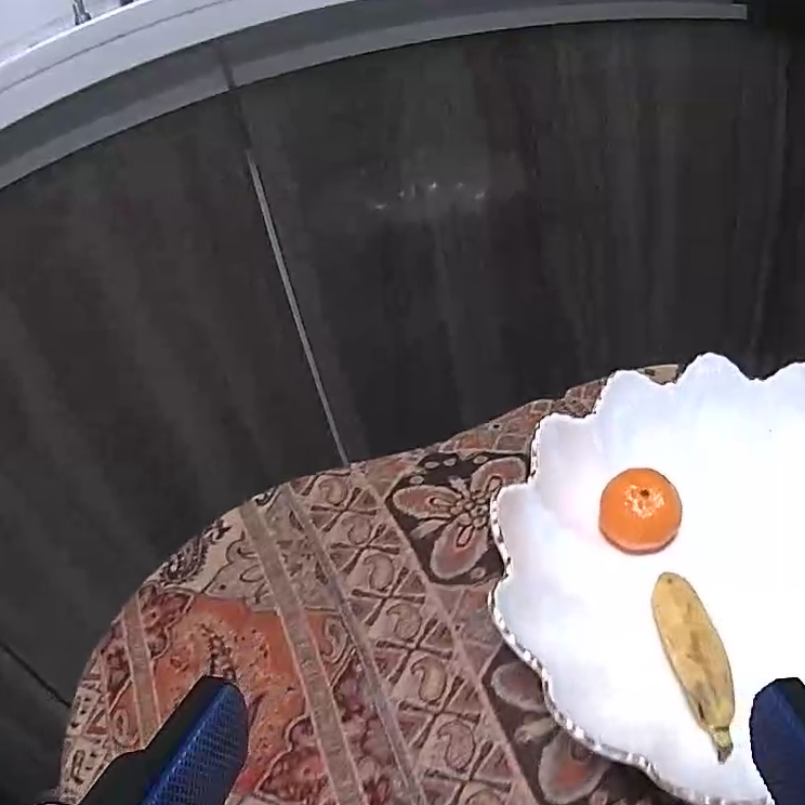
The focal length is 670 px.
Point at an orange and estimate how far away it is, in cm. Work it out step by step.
Position in the image: (642, 504)
Opposite edges: (639, 467), (639, 552)
Size in pixels = 552 - 467 = 85 px
Real size: about 4.7 cm
Distance = focal length * real size / size in pixels = 670 * 4.7 / 85 = 37.0 cm
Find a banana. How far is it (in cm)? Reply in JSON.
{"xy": [696, 651], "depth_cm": 30.1}
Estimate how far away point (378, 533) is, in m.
0.417
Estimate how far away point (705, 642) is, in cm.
30.2
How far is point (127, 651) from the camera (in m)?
0.365
